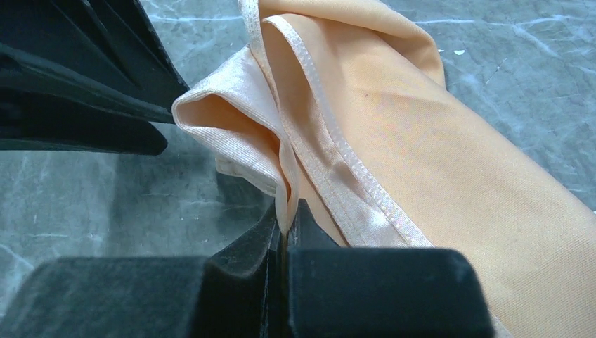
The napkin at [422, 162] from the spot at pixel [115, 249], distance (m)? Reply in plain English.

Around 0.170 m, point to point.

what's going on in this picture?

a black gripper is pinching a peach-coloured cloth with shiny pale edging over a grey marbled surface.

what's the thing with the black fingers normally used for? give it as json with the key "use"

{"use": "gripping and picking things up"}

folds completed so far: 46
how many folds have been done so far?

46 folds have been done so far.

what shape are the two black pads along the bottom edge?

blocky, with rounded corners

Which lies at a shorter distance from the camera: the napkin at [422, 162] or the spot at pixel [115, 249]? Reply in plain English.

Looks like the napkin at [422, 162].

